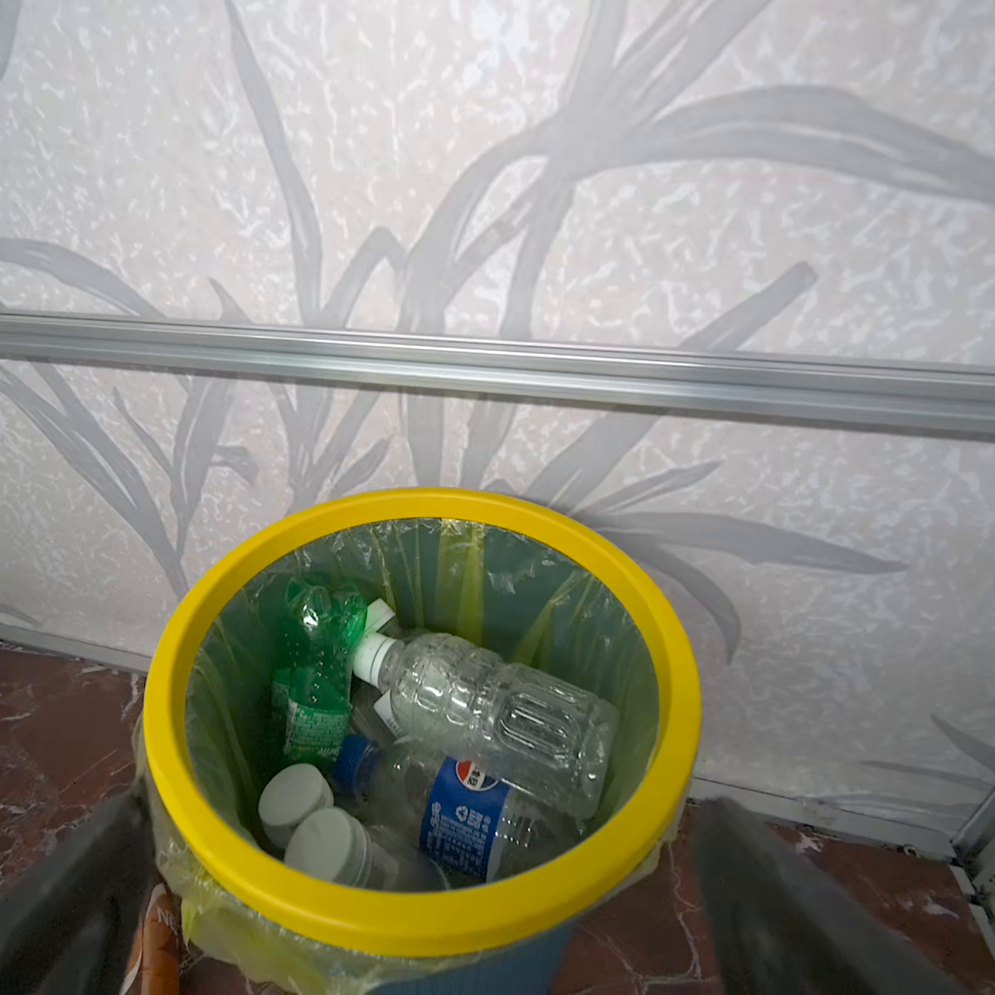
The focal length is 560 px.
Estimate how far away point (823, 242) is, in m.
0.338
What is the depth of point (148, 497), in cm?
59.6
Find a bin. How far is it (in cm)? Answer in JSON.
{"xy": [482, 568], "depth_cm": 41.4}
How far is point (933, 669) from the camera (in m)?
0.451
